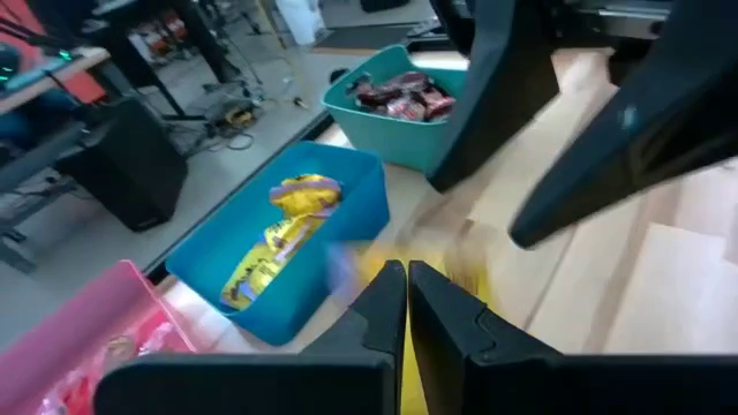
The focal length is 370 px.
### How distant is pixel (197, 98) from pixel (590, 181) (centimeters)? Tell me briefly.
390.3 centimeters or so.

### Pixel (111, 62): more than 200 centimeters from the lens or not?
yes

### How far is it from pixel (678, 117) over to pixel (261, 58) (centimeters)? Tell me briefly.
I get 442.5 centimeters.

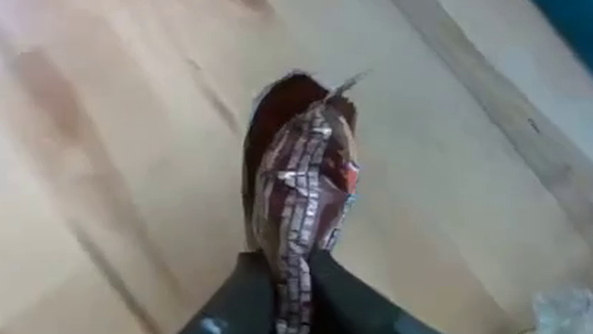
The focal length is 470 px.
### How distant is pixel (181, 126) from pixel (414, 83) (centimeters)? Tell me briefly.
7.3 centimeters or so.

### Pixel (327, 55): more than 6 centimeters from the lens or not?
yes

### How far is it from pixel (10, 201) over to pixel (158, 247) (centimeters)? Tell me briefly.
I get 4.6 centimeters.

